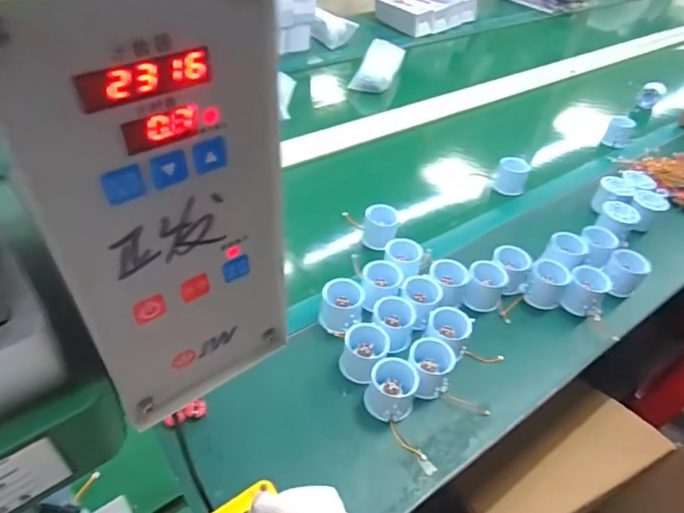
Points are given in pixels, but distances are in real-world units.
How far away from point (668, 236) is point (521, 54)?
1473 millimetres

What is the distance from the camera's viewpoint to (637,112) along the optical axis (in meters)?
1.342

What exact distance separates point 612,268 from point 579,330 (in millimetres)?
137

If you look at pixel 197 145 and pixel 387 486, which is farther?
pixel 387 486

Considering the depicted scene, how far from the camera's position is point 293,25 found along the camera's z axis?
4.389ft

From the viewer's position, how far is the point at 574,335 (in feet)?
2.275

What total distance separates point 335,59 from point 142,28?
56.21 inches

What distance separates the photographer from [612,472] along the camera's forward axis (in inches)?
34.06

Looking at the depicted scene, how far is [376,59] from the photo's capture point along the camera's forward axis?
1.292 metres

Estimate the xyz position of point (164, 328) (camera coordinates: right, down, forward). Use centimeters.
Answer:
(-7.3, 3.0, 20.5)

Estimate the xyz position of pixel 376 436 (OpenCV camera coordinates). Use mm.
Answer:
(39, 203, 561)

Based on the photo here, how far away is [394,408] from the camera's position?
1.819 feet

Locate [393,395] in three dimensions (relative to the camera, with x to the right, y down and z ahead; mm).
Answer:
(59, 157, 564)

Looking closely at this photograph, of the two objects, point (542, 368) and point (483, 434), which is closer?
point (483, 434)

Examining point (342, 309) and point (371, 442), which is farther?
point (342, 309)

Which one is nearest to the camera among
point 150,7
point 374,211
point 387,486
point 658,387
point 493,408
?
point 150,7

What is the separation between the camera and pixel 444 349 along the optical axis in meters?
0.598

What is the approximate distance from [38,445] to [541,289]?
0.675m

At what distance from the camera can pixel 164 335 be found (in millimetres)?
208

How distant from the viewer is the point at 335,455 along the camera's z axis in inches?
21.48

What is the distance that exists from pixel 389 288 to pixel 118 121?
557 mm

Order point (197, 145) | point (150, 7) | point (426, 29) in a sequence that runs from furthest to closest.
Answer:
point (426, 29) > point (197, 145) > point (150, 7)

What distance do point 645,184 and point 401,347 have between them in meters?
0.618
